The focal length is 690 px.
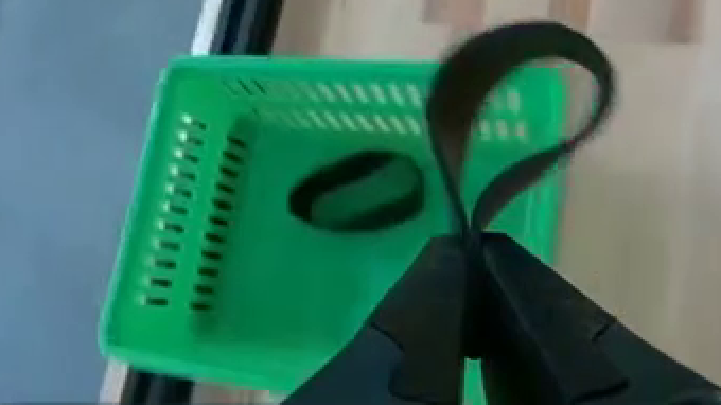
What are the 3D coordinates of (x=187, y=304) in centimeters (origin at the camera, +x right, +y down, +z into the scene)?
(-6.6, 3.9, 27.5)

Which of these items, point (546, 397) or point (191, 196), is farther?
point (191, 196)

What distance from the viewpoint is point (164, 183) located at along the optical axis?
260 millimetres

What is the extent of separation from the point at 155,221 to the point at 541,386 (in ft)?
0.691

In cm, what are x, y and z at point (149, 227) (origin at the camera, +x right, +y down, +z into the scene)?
(-7.6, 0.9, 25.6)

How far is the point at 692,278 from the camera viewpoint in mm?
233

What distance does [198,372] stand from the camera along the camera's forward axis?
23.6 centimetres

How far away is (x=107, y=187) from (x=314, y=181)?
1.272 metres

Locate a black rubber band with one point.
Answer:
(522, 104)

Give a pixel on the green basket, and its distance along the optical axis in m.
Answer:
(259,240), 0.291 m

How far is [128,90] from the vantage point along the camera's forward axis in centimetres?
147.2

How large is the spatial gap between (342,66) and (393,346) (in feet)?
0.572

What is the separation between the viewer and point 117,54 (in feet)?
4.932

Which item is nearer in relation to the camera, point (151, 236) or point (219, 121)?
point (151, 236)

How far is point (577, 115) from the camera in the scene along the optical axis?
25.7 cm

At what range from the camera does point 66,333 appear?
1.405 m

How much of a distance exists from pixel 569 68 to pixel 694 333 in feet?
0.348

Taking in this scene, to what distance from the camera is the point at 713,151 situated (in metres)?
0.238

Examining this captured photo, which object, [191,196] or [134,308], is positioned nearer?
[134,308]
